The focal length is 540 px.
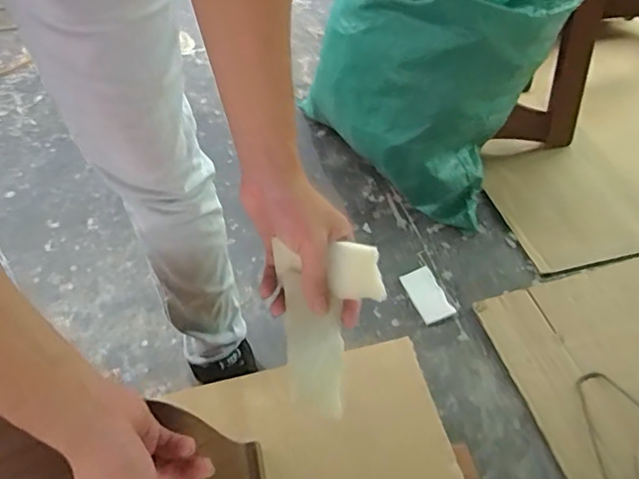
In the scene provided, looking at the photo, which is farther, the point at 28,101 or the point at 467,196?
the point at 28,101

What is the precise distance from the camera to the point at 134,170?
58.4 centimetres

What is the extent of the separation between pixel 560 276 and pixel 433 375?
321 mm

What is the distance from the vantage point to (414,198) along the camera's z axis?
1089 millimetres

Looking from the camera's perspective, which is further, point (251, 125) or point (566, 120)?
point (566, 120)

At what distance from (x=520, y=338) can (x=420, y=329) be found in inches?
6.71

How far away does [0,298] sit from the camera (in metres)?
0.357

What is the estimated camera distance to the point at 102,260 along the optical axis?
3.720 feet

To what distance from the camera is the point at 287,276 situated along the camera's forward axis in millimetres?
518

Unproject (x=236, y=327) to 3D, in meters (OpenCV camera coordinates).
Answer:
(-0.129, 0.134, 0.848)

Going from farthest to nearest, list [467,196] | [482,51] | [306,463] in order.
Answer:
[467,196], [482,51], [306,463]

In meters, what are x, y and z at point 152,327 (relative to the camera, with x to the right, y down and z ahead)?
(-0.315, 0.163, 1.030)

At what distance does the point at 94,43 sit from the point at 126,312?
26.69 inches

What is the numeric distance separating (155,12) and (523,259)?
33.25 inches

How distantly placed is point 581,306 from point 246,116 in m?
0.796

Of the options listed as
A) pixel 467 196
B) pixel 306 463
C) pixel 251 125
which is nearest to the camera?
pixel 251 125

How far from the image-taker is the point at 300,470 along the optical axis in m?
0.744

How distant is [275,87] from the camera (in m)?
0.429

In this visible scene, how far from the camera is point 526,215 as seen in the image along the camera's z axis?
3.843 feet

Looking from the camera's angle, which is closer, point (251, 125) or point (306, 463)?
point (251, 125)

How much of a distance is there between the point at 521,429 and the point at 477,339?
161mm

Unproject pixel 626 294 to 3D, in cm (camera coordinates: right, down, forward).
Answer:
(55.6, 9.7, 101.3)

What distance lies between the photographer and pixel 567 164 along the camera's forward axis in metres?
1.255
